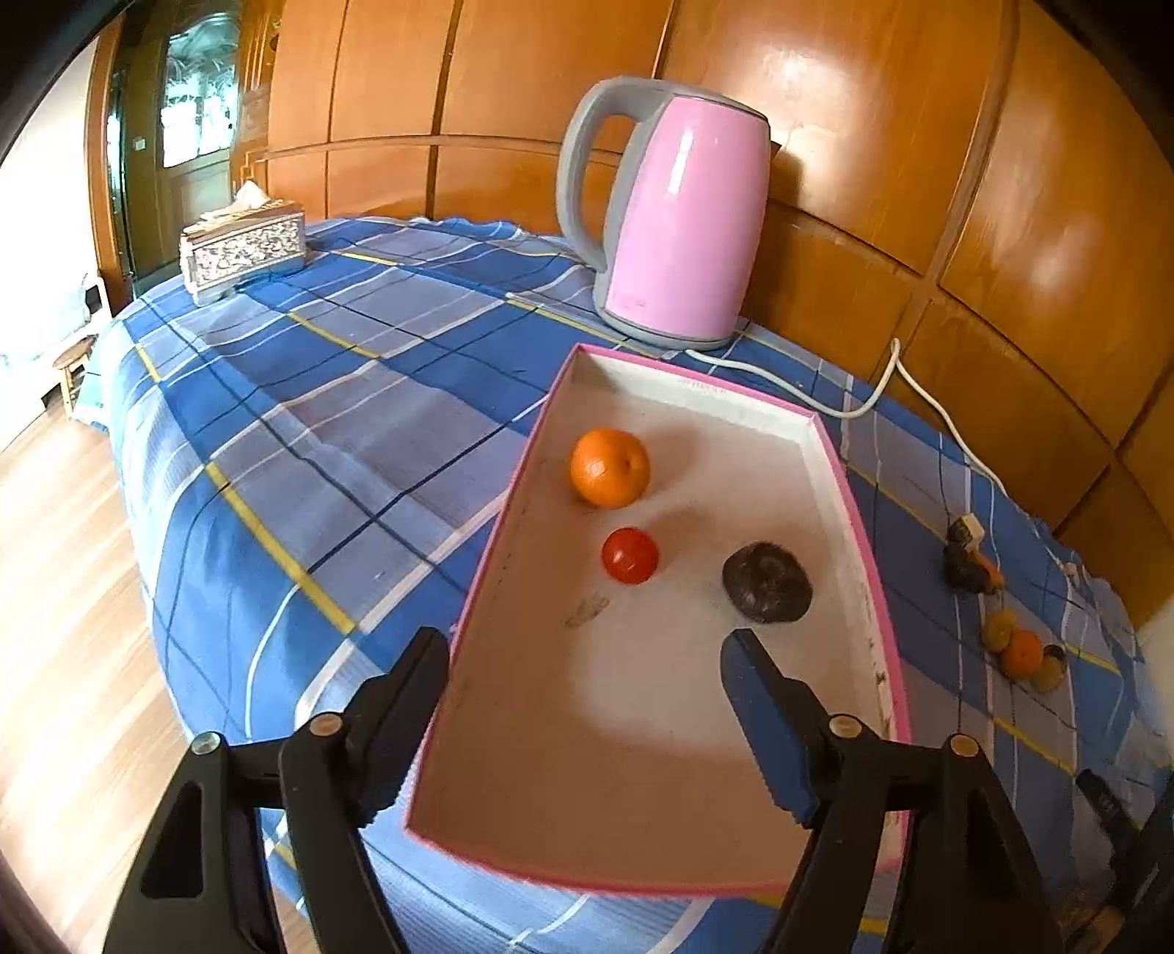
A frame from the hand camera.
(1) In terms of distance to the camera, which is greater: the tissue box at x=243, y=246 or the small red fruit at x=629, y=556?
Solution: the tissue box
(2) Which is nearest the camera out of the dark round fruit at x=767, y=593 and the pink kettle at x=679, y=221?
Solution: the dark round fruit
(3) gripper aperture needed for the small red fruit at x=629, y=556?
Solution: ~1.0 in
